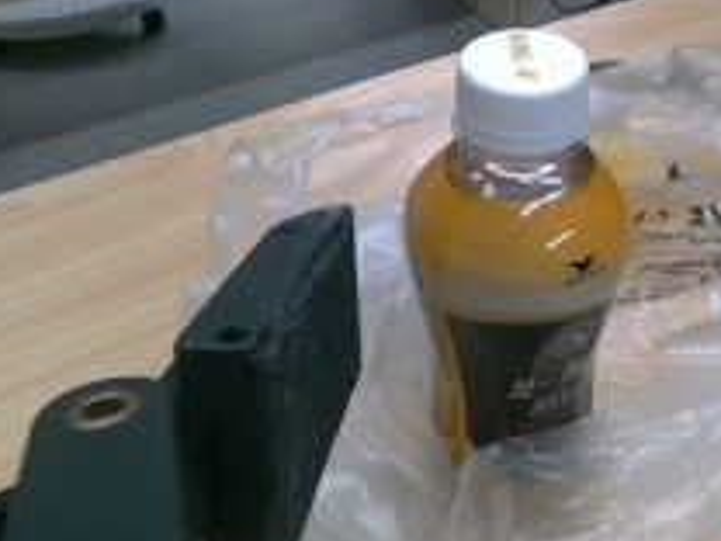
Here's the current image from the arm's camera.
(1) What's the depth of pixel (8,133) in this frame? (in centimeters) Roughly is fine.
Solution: 158cm.
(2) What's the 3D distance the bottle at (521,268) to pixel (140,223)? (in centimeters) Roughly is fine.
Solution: 27cm.
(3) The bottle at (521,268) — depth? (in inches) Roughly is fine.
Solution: 7in.
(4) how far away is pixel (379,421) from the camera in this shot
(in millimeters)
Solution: 208mm.
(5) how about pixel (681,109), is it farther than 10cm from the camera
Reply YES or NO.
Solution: YES.
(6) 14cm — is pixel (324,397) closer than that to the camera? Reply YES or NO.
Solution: YES.
